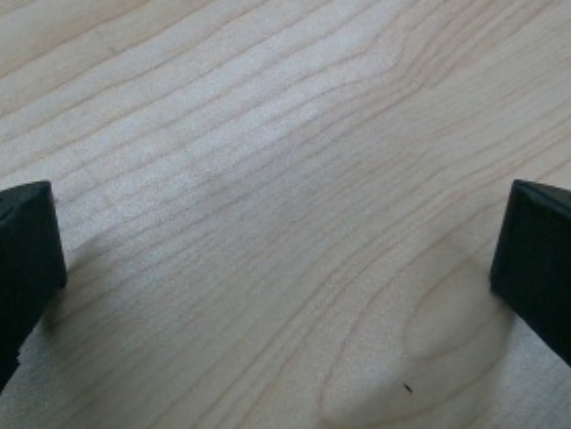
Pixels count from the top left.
distance from camera to pixel (341, 244), in centimeters? Leave out the unit.
10.3
Along the viewing direction, how far away is pixel (522, 421), in centimeters? Leave out the unit.
9.4
Work out how far pixel (244, 403) is from the camera's viewpoint. (Unit: centimeters) Leave out the unit.
8.9
Distance from camera: which is greater, pixel (285, 3) or pixel (394, 273)?
pixel (285, 3)
Which is the more distant of pixel (149, 186) and pixel (266, 3)?
pixel (266, 3)
